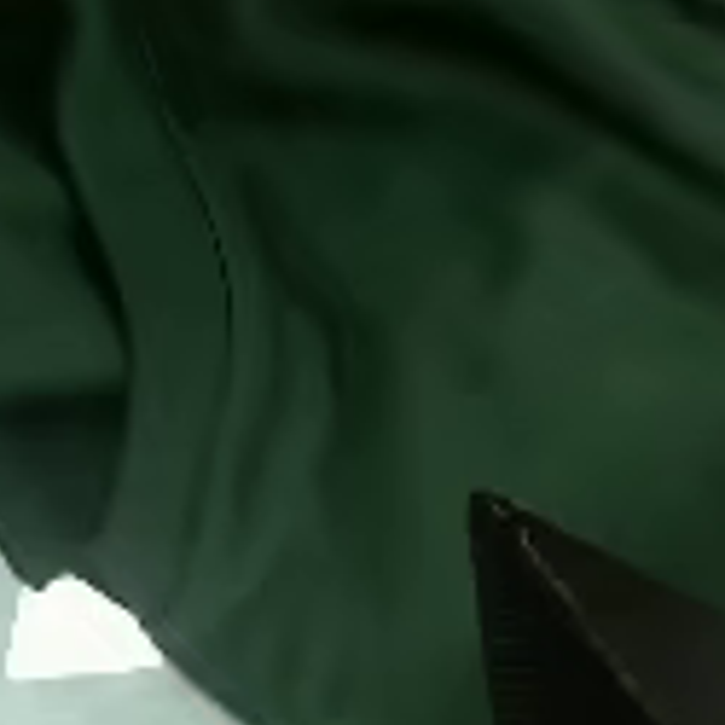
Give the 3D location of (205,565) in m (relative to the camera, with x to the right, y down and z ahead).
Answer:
(-0.035, 0.045, 0.310)

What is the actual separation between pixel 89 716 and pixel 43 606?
33 mm

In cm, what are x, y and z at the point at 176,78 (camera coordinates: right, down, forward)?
(-3.7, -5.6, 27.3)

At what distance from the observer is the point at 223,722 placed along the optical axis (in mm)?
334

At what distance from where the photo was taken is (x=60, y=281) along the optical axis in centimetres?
26.8

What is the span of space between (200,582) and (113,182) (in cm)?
9.5

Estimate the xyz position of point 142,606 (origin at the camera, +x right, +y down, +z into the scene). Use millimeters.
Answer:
(-49, 54, 307)

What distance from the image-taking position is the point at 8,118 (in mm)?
253

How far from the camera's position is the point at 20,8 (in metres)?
0.248

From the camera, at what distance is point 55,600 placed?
11.63 inches

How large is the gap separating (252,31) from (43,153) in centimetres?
4.9

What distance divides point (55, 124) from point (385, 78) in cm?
7.3

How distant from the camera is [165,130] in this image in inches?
10.82

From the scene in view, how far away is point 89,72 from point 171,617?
0.125 m

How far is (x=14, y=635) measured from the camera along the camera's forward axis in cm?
29.2

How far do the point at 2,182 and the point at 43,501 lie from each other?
0.069 metres

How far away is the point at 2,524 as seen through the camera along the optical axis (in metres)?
0.281

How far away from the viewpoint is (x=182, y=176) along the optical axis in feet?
0.914
